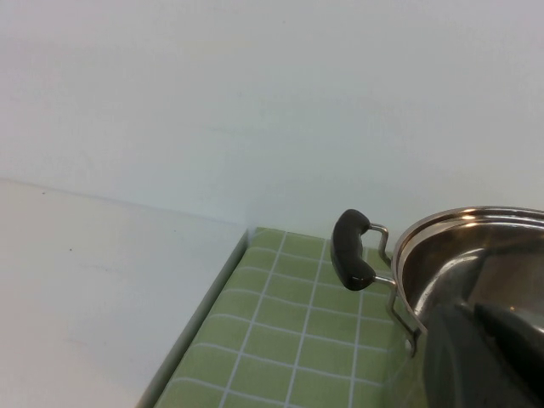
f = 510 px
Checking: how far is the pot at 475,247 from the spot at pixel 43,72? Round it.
Approximately 55 cm.
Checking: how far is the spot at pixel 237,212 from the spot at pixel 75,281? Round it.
Approximately 22 cm.
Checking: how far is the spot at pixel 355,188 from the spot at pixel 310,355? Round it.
Approximately 22 cm.
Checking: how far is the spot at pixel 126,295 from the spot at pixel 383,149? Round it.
Approximately 33 cm.
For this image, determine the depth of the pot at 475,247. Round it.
The camera is 45 cm from the pot at 475,247.
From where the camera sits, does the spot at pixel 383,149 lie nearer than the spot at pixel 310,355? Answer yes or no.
no
